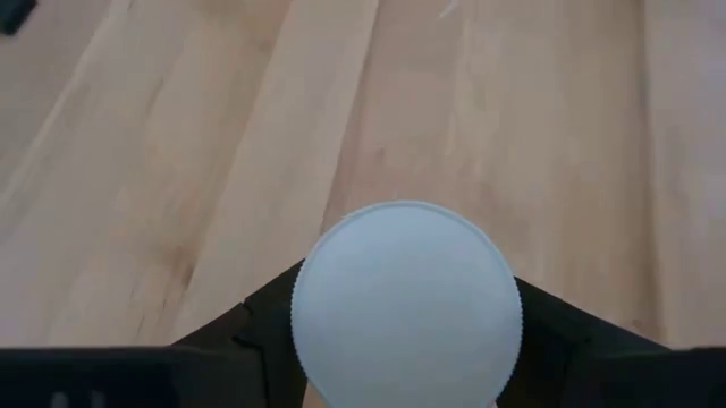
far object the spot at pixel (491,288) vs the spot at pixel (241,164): The spot at pixel (241,164).
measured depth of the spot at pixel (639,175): 16.6 cm.
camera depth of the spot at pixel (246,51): 19.4 cm.
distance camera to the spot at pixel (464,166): 16.8 cm.
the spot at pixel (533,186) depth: 16.5 cm.
